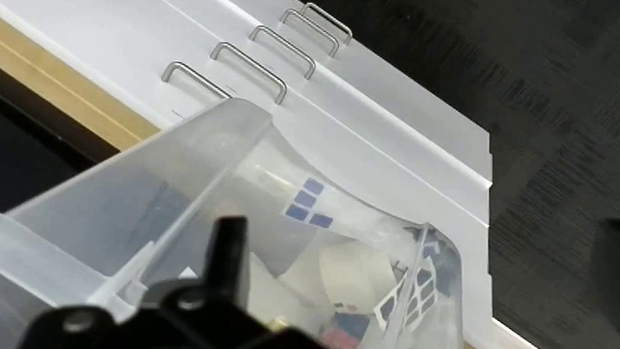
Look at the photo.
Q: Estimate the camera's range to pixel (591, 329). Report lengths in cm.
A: 149.9 centimetres
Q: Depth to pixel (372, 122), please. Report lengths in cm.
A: 97.3 centimetres
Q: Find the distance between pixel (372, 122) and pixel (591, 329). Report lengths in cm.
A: 89.0 centimetres
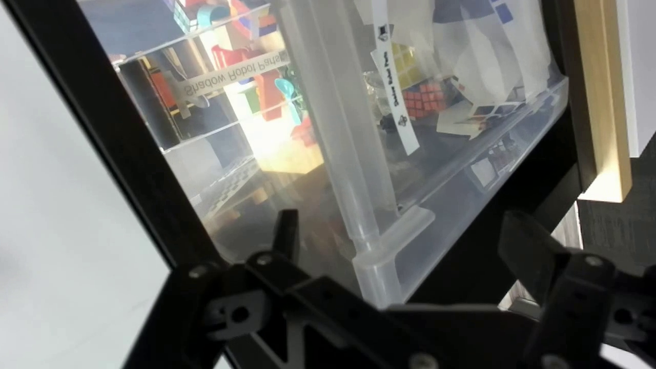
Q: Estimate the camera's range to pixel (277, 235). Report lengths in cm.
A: 13.2 centimetres
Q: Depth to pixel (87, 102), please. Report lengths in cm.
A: 12.3 centimetres
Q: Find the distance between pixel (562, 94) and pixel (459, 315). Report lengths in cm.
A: 31.9 centimetres
